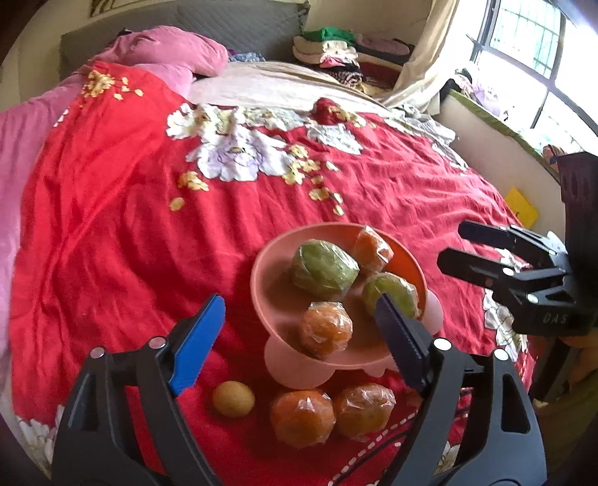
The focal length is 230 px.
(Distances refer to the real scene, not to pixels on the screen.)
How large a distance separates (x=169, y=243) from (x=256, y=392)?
140 millimetres

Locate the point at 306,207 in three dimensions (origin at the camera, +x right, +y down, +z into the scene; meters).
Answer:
(0.009, -0.035, 0.251)

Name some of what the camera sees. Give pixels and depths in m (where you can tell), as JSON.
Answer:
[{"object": "pink footed bowl", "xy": [267, 277], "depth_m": 0.179}, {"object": "orange", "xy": [325, 329], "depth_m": 0.141}, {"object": "pink pillow", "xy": [176, 52]}, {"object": "small bare yellow fruit", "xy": [234, 398], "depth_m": 0.112}, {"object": "red bedspread", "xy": [112, 243], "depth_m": 0.169}]

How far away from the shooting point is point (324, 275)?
0.17m

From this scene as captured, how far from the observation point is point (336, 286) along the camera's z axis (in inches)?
6.80

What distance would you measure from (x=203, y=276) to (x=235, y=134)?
25.2 centimetres

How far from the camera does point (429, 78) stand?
1126mm

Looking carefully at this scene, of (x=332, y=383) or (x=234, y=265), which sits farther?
(x=234, y=265)

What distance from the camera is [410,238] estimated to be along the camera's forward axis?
0.25 m

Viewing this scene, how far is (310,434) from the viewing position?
3.82 inches

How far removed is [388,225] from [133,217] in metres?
0.28

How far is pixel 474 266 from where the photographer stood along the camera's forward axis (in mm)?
108

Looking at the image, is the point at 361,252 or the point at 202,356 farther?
the point at 361,252

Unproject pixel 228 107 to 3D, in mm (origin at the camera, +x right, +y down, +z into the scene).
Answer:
(-153, -285, 425)

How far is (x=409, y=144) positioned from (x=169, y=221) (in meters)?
0.53

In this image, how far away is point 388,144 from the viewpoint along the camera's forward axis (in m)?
0.43

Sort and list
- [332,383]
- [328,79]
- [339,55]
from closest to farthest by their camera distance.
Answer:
[332,383] < [328,79] < [339,55]

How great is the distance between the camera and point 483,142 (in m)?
1.18
